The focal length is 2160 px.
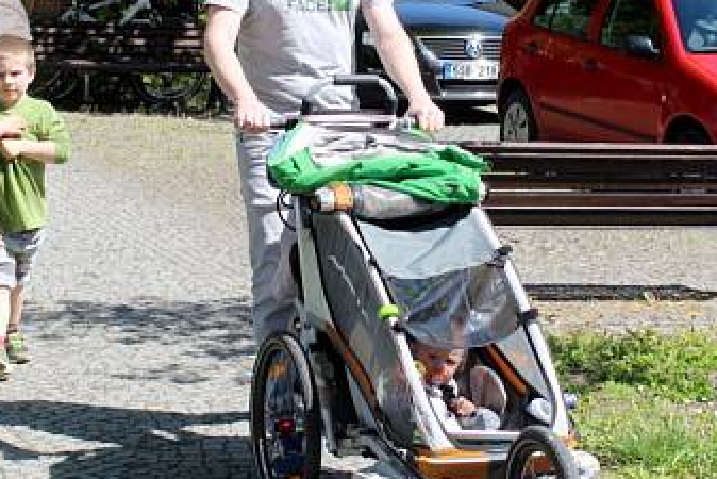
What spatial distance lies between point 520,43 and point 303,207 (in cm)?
944

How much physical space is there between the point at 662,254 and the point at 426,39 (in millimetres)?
7943

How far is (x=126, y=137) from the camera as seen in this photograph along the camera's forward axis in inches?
720

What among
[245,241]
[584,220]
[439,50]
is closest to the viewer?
[584,220]

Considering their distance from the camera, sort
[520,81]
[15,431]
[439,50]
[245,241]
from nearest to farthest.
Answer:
[15,431], [245,241], [520,81], [439,50]

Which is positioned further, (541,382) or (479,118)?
(479,118)

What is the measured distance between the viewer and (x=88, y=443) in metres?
7.77

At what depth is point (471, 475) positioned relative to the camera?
6.05 m

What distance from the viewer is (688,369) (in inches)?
349

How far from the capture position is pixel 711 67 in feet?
44.5

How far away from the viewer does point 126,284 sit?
1112cm

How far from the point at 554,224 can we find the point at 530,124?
5.49 metres

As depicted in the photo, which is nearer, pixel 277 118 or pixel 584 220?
pixel 277 118

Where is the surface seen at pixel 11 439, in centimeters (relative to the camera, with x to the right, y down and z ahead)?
(-125, 72, 778)

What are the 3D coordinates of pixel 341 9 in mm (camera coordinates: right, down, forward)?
(-57, -766, 7175)

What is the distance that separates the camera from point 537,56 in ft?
51.1

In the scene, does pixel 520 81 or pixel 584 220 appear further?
pixel 520 81

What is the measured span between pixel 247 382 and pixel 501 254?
2595 millimetres

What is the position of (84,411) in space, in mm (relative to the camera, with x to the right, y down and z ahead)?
(-1048, 658, 8262)

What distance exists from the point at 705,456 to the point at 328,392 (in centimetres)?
162

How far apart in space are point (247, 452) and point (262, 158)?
1.20 m

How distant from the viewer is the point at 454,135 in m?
19.3

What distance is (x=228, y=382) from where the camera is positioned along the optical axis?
28.9ft
